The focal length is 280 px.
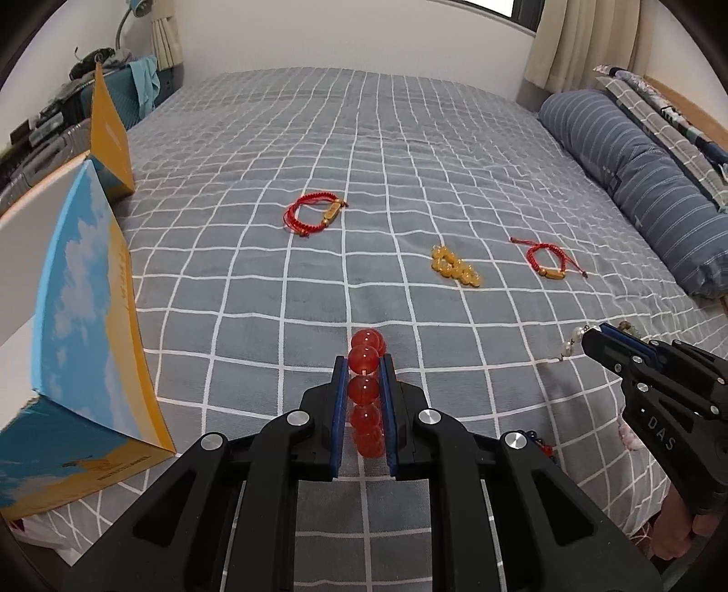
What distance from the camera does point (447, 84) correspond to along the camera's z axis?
0.791 metres

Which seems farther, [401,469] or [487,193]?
[487,193]

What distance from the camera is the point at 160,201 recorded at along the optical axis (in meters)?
0.288

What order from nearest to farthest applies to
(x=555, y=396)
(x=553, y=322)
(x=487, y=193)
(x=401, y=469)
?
(x=401, y=469) < (x=555, y=396) < (x=553, y=322) < (x=487, y=193)

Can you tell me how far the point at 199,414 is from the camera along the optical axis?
5.77 inches

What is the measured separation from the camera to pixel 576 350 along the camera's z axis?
203 mm

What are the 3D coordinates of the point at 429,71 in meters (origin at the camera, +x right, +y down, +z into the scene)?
(0.262, -0.892, 0.804)

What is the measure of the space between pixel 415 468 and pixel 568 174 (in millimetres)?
839

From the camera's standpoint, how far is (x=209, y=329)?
184mm

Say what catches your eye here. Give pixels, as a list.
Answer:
- red bead bracelet [366,364]

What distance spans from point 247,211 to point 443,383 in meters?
0.252

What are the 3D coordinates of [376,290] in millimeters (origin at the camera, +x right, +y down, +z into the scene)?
(11, -7, 223)

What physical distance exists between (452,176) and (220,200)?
33.4 centimetres

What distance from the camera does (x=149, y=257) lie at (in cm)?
22.1

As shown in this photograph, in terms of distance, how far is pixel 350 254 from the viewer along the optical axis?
24.6 cm

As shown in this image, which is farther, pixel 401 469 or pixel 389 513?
pixel 389 513

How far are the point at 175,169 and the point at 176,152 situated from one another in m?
0.098

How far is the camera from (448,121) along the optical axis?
2.039ft
